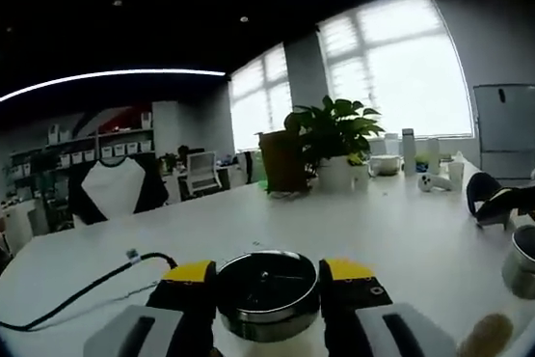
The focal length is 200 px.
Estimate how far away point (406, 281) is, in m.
0.20
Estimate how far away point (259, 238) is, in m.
0.42
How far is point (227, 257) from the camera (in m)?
0.35
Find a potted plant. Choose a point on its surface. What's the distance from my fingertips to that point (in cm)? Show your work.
Where the fingertips would meet: at (266, 250), depth ≈ 12.4 cm
Potted plant: at (335, 136), depth ≈ 72.4 cm
Ahead = object depth − fingertip depth = 72.4 − 12.4 = 60.0 cm
Right of the fingertips ≈ 24.9 cm
Down from the fingertips ≈ -18.4 cm
Straight-line distance = √(ahead² + right² + down²) = √(60.0² + 24.9² + (-18.4)²) = 67.5 cm
